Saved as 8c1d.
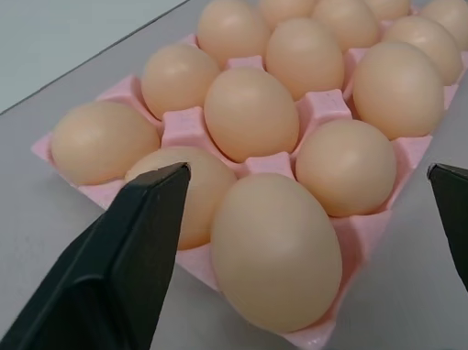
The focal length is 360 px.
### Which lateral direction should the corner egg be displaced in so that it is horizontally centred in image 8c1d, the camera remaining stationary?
left

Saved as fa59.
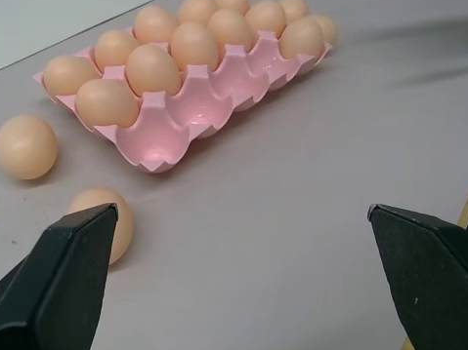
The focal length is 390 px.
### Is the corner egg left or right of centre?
left

